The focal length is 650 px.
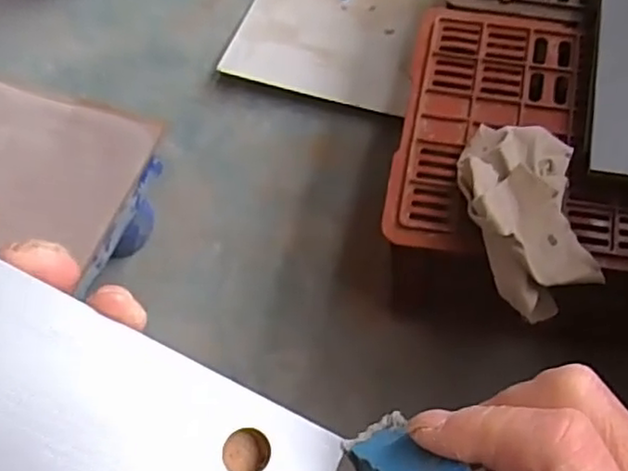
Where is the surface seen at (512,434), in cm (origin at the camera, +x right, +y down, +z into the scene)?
(5.3, 5.4, 16.7)

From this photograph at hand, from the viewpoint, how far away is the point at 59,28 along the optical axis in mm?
1067

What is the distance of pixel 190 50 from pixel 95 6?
15.9 cm

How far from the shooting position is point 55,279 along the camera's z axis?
19.7 centimetres

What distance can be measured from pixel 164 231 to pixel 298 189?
183 mm

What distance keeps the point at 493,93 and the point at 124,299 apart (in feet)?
1.861

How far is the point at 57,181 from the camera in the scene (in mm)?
817

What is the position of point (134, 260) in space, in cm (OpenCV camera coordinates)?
(-22.2, 3.4, 89.7)

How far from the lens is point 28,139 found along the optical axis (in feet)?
2.714

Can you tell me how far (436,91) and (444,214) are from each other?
14.4cm

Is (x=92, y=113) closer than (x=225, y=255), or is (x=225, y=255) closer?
(x=92, y=113)

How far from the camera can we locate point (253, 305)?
0.865 meters

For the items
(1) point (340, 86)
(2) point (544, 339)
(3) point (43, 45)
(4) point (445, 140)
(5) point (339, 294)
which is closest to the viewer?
(4) point (445, 140)

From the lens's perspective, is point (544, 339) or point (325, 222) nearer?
point (544, 339)

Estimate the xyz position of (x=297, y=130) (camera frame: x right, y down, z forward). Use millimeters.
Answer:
(-19, -147, 962)

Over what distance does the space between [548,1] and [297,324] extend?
0.491 m

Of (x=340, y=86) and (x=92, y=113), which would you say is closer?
(x=92, y=113)

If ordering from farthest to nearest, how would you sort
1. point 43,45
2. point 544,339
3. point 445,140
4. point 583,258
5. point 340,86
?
point 43,45 → point 340,86 → point 544,339 → point 445,140 → point 583,258

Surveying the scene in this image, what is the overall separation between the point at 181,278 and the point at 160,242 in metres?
0.063

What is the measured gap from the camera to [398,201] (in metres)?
0.644

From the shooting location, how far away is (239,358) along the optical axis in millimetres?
825

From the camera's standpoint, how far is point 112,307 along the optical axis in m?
0.195

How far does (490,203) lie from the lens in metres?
0.569
